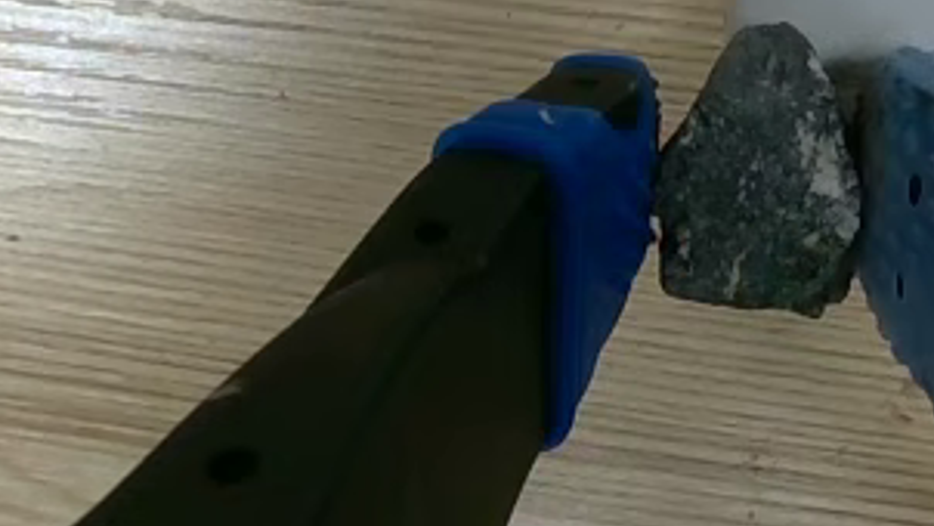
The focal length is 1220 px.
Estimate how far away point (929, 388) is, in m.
0.123
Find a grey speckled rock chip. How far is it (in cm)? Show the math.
Position in the image: (756, 174)
Edges: (660, 170), (855, 170)
Apparent size = 855 - 660 = 195 px
Actual size ≈ 2.1 cm
Depth = focal length · actual size / apparent size = 1220 · 2.1 / 195 = 13.1 cm
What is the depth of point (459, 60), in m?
0.136
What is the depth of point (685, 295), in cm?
13.6
